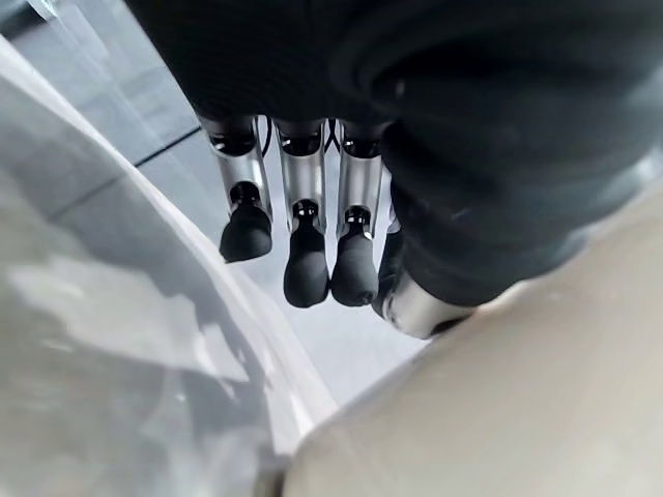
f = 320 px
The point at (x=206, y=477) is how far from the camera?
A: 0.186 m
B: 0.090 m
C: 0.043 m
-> B: 0.090 m
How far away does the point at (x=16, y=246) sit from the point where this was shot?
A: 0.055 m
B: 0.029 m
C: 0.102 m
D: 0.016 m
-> C: 0.102 m
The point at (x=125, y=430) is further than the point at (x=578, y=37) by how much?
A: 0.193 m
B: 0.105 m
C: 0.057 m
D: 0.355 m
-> C: 0.057 m
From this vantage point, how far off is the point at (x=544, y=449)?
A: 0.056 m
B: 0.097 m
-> A: 0.056 m
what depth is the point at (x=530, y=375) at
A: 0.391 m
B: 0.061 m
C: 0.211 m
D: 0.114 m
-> B: 0.061 m
